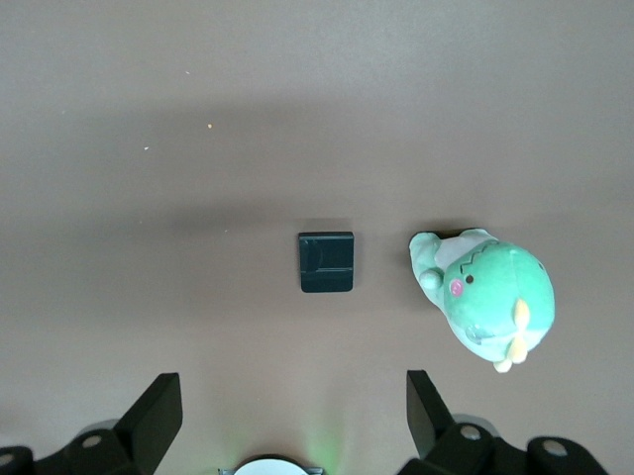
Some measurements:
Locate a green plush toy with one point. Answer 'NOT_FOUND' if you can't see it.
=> 490,298
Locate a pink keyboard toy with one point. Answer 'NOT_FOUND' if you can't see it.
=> NOT_FOUND
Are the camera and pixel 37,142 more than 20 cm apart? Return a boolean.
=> True
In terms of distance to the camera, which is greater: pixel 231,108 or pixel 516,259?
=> pixel 231,108
